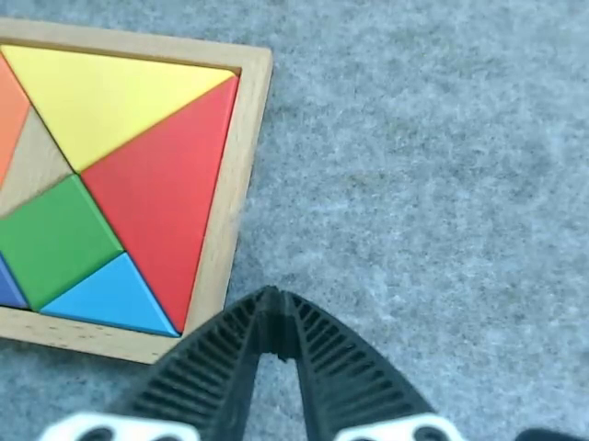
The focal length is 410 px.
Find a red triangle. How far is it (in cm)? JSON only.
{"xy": [152, 187], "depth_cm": 14.5}
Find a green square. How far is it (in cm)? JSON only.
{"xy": [58, 238], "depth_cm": 14.0}
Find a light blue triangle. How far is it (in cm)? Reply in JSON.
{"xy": [113, 298], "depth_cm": 13.5}
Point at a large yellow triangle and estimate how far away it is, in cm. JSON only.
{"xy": [95, 101], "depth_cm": 15.3}
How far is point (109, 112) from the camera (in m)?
0.151
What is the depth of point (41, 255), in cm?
13.9
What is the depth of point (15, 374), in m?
0.138
